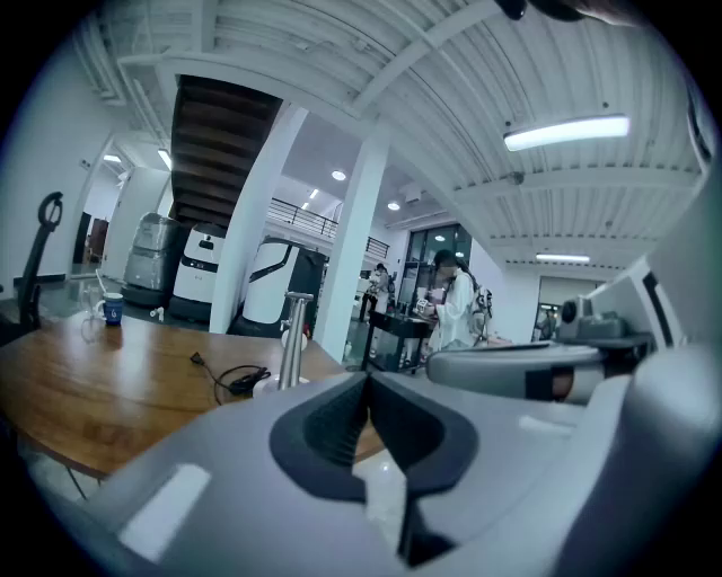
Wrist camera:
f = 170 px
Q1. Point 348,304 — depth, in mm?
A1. 1305 millimetres.

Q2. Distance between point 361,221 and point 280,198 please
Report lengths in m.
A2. 5.473 metres.

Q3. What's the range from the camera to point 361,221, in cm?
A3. 130.6 centimetres.

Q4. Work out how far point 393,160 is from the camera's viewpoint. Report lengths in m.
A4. 1.598 metres.

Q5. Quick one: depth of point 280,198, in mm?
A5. 5155 millimetres.

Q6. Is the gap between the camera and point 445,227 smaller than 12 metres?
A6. Yep.

